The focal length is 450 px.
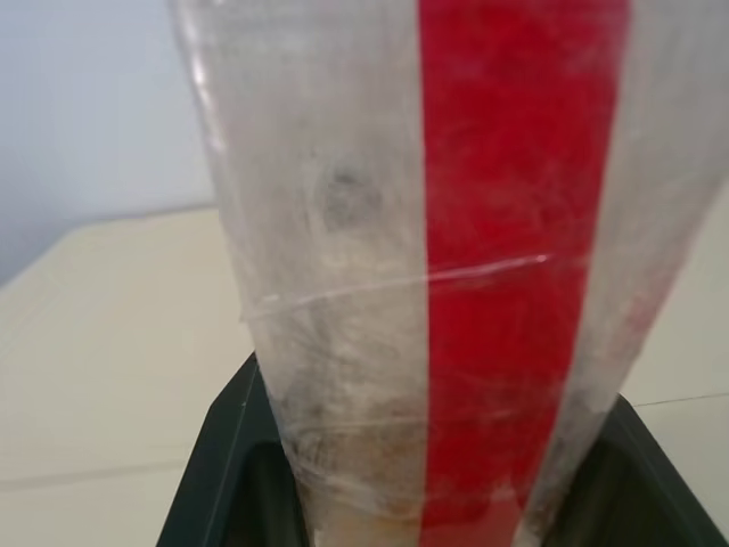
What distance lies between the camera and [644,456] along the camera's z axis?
0.063m

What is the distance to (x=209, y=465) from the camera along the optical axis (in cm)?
6.0

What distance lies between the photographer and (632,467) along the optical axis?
6.3 centimetres

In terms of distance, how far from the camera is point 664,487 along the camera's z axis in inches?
2.38

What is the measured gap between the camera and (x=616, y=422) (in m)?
0.066

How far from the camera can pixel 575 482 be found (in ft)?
0.218

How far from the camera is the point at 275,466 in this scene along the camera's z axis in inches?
2.36

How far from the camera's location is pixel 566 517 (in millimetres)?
67
